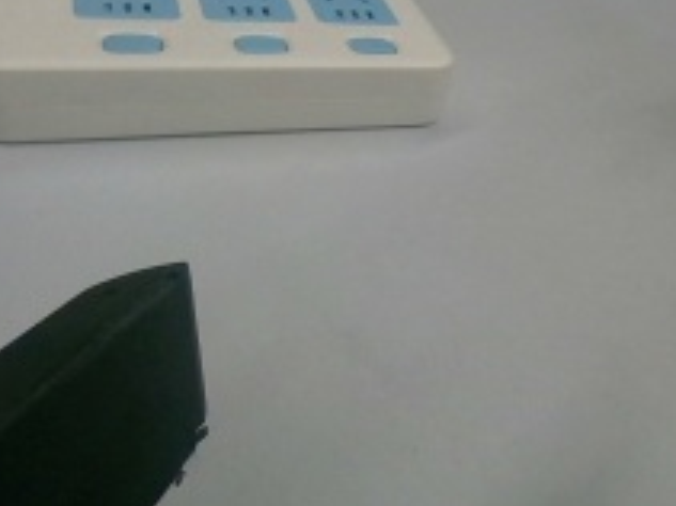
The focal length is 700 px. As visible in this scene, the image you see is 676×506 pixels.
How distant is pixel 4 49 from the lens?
0.238m

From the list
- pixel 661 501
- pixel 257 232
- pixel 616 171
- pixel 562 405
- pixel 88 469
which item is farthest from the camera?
pixel 616 171

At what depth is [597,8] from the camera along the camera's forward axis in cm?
40.2

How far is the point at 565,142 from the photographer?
0.295 meters

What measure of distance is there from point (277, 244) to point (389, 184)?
0.173 feet

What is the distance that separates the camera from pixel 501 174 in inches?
10.70

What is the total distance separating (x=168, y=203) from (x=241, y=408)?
8.2 centimetres

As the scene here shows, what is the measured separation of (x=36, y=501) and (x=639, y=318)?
0.201m

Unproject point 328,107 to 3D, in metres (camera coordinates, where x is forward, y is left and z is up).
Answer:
(0.266, 0.003, 0.055)

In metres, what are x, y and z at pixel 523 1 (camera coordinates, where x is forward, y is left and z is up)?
(0.393, -0.108, 0.148)

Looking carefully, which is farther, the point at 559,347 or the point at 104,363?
the point at 559,347

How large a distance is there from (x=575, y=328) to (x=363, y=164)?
0.331ft

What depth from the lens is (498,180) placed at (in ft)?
0.880

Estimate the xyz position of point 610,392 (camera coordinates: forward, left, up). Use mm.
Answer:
(199, -81, -42)

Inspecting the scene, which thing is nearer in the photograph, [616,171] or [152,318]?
[152,318]

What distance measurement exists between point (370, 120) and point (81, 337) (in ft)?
0.695

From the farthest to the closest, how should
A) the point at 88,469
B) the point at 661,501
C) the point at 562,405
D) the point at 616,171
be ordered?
the point at 616,171
the point at 562,405
the point at 661,501
the point at 88,469

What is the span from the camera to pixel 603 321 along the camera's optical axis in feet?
0.719

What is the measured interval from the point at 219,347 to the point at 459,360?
68 mm

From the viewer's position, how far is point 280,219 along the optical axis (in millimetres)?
239

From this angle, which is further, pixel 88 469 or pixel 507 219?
pixel 507 219

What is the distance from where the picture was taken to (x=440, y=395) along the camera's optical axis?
194mm

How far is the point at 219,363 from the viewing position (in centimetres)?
19.6
